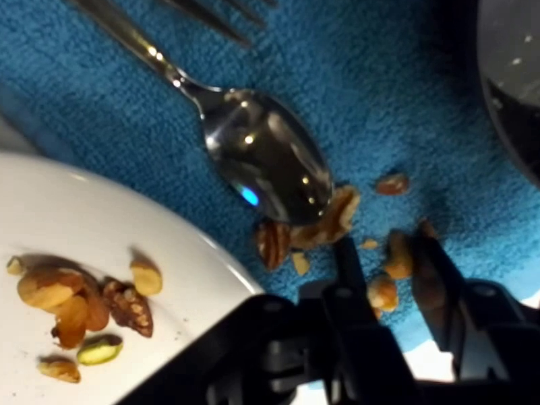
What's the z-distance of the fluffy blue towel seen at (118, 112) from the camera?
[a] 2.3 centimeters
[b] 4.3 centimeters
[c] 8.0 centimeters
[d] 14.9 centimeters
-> [d]
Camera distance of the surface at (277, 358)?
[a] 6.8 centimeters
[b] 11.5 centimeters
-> [b]
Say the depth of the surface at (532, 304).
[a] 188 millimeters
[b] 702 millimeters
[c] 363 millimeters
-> [a]
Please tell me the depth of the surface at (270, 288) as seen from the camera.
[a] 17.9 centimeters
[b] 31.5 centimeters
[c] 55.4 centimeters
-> [a]
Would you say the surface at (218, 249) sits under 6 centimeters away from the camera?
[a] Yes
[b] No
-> [b]
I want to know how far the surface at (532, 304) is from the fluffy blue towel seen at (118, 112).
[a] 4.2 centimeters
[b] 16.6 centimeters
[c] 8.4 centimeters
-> [b]
